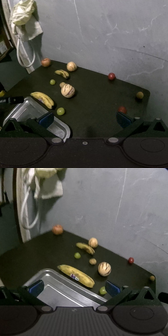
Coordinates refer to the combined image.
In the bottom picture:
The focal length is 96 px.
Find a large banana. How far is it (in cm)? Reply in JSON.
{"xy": [76, 275], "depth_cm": 32.3}
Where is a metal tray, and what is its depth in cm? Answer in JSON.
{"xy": [53, 287], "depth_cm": 30.5}
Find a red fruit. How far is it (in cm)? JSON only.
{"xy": [131, 260], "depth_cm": 42.6}
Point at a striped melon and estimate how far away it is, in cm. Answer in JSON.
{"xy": [104, 269], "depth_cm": 33.3}
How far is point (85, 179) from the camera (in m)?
0.368
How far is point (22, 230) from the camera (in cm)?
72.1
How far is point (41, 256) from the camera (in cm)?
40.9
